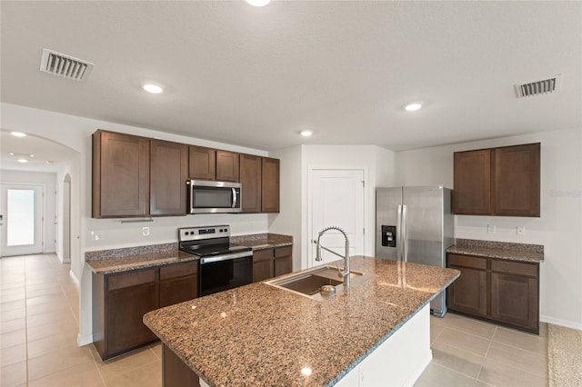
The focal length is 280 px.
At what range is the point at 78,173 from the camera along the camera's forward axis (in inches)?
118

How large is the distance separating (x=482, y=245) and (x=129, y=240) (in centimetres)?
460

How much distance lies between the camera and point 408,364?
7.17ft

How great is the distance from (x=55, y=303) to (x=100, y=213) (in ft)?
8.07

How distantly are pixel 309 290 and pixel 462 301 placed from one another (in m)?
2.54

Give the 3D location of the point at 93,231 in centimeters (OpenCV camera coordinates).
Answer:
(-211, 40, 294)

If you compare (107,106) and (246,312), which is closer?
(246,312)

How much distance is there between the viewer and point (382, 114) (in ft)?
9.10

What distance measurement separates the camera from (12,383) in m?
2.28

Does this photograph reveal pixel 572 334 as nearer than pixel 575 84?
No

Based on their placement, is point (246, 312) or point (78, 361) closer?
point (246, 312)

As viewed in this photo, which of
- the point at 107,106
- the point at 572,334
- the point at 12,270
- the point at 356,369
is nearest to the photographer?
the point at 356,369

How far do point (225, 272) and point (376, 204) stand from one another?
2.37 metres

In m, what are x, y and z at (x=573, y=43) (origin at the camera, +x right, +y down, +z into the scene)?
(1.54, -0.82, 1.50)

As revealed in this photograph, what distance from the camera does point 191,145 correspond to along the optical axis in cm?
343

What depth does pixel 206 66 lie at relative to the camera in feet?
5.93

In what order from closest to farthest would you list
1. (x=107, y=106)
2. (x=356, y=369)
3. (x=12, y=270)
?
1. (x=356, y=369)
2. (x=107, y=106)
3. (x=12, y=270)

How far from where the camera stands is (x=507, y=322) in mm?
3254

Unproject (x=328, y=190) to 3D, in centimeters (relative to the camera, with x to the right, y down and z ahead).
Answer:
(58, -5, 421)

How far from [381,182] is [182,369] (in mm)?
3738

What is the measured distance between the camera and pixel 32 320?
3465 mm

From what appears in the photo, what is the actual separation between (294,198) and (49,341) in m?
3.33

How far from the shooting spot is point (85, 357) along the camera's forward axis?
267 centimetres
